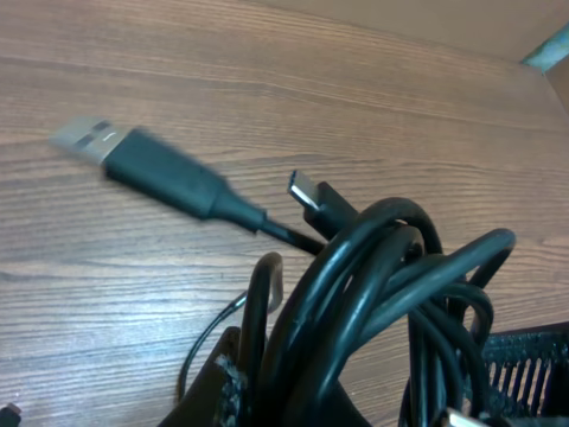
Q: Compared with the point at (289, 330), is the point at (272, 146) farther from the camera? Format: JSON
A: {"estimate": true}
Q: Compared with the point at (481, 29), is the point at (564, 387) farther from the camera? Format: JSON
A: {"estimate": false}
Q: Compared with the point at (51, 203), is the point at (421, 53) farther from the camera? Format: JSON
A: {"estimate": true}
Q: What distance separates the point at (421, 53) from the point at (289, 330)? In cm, please. Round it. Format: JSON
A: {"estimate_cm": 68}
